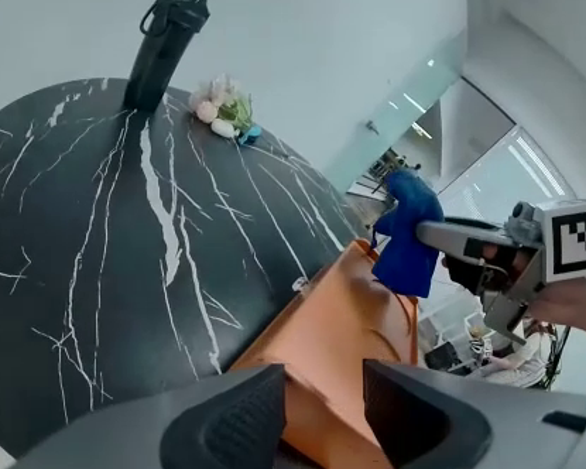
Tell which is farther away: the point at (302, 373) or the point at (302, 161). Between the point at (302, 373) and the point at (302, 161), the more distant from the lens is the point at (302, 161).
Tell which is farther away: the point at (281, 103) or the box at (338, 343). Between the point at (281, 103) and the box at (338, 343), the more distant from the lens is the point at (281, 103).
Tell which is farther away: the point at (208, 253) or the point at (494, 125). Between the point at (208, 253) and the point at (494, 125), the more distant from the lens is the point at (494, 125).
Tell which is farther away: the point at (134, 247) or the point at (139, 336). Between the point at (134, 247) and the point at (139, 336), the more distant from the lens is the point at (134, 247).
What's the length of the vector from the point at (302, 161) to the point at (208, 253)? The direct distance between the point at (302, 161) and the point at (208, 253) works out to 52.9 centimeters.
